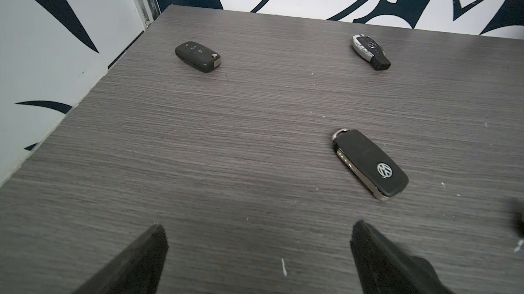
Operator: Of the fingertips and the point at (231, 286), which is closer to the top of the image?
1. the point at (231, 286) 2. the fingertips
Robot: 2
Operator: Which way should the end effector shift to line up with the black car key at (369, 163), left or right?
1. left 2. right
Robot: 2
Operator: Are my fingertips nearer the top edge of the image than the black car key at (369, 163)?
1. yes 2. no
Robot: 2
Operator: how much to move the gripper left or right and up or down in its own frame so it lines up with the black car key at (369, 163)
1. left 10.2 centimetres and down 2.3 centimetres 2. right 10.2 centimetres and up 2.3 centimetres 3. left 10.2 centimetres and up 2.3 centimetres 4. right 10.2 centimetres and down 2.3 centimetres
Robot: 4
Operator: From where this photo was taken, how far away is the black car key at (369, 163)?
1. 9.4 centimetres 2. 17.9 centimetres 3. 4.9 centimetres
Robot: 2
